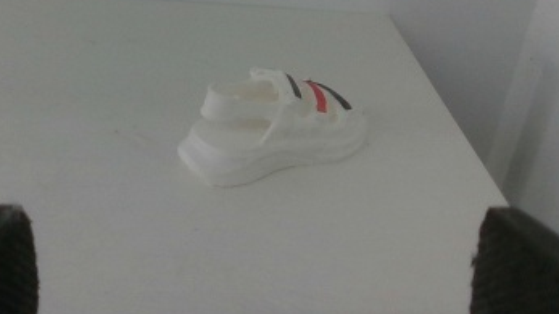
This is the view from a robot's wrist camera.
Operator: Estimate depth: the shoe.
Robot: 40.8 cm
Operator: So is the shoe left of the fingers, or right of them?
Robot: right
